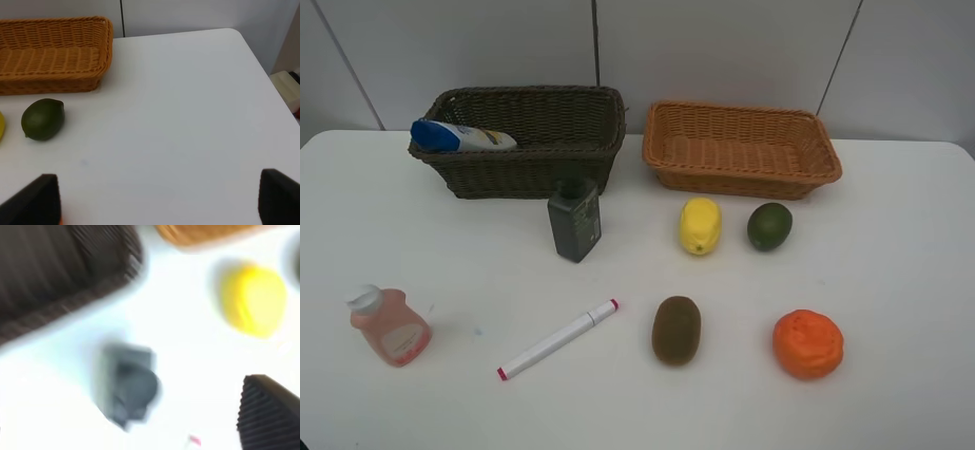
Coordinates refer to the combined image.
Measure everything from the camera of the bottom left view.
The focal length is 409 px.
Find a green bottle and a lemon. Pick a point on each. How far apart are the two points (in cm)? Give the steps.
Green bottle: at (127, 385), depth ≈ 31.8 cm
Lemon: at (253, 297), depth ≈ 41.6 cm
Difference in the image plane ≈ 14.6 cm
Depth difference = 41.6 − 31.8 = 9.8 cm
Total distance = √(difference in the image plane² + depth difference²) = √(14.6² + 9.8²) = 17.6 cm
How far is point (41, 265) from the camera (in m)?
0.423
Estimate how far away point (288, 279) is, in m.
0.476
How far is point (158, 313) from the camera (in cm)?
44.4
